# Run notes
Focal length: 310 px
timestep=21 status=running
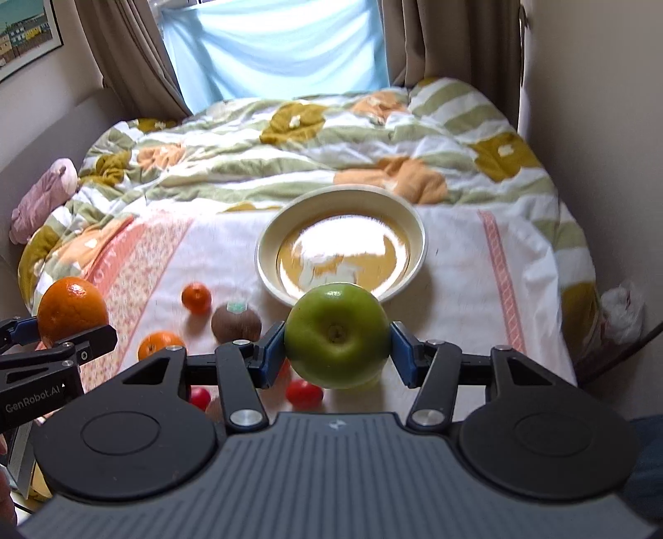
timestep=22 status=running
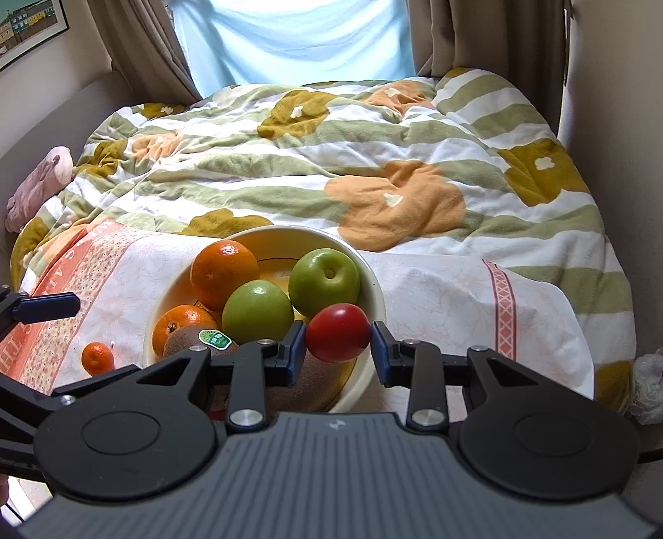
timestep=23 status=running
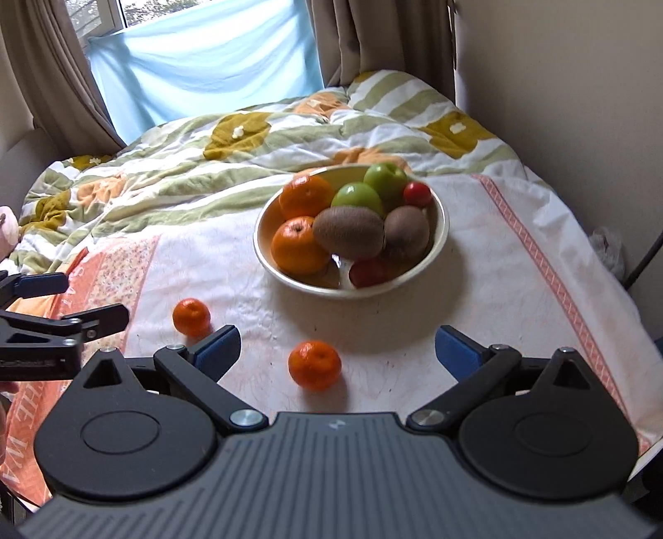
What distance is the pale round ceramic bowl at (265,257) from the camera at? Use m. Around 0.29 m
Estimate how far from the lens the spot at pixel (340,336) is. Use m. Around 0.26 m
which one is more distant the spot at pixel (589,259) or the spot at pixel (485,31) The spot at pixel (485,31)
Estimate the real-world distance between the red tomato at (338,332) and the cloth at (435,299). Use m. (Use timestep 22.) Around 0.14 m
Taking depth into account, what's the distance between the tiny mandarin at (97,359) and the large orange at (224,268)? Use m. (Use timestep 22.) Around 0.17 m
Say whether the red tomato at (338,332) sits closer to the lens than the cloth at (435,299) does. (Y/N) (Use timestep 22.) Y
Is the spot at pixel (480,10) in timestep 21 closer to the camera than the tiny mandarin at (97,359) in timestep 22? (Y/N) N
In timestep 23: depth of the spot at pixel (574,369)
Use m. Around 0.07 m
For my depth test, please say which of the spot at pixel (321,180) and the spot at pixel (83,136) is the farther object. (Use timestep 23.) The spot at pixel (83,136)
